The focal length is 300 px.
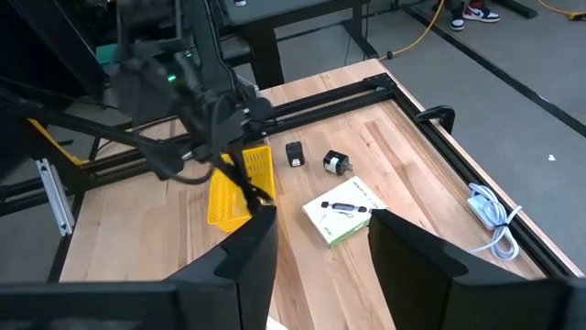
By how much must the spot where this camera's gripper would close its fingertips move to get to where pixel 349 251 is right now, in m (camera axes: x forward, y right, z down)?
(0.359, 0.068, 0.115)

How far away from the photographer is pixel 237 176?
450mm

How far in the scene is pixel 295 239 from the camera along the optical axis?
0.498 metres

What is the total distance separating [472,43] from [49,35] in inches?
126.89

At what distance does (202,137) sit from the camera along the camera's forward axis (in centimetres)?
37.6

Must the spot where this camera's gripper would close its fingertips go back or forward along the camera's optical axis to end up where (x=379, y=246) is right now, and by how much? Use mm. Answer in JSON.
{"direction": "back", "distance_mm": 17}

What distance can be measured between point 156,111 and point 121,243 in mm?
353

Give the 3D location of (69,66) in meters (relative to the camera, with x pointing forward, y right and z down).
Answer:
(2.339, -1.830, -0.796)

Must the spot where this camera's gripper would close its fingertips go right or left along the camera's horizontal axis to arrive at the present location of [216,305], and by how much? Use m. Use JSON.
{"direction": "left", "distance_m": 0.024}

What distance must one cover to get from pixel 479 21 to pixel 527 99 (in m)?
1.123

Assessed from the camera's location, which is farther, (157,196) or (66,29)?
(66,29)

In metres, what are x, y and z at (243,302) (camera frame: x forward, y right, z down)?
(0.062, -0.012, 0.028)

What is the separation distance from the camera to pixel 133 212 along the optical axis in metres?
0.593

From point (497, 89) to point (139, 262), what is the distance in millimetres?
2249

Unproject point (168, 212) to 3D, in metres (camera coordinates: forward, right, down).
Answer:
(0.579, -0.256, 0.089)

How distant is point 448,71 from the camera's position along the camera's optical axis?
214.8cm

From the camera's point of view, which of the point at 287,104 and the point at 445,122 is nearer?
the point at 445,122

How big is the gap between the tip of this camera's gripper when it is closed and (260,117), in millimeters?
340

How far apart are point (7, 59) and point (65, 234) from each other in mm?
2384

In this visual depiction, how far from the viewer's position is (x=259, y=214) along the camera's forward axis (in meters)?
0.097

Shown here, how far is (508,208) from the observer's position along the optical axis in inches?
17.82

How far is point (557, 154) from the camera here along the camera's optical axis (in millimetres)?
1543

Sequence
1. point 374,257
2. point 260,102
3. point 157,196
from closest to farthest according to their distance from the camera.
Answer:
point 374,257, point 260,102, point 157,196

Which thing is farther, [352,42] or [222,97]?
[352,42]

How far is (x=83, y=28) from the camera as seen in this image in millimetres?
2659

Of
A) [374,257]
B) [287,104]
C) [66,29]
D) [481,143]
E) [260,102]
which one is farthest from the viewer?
[66,29]

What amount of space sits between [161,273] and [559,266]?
0.587 meters
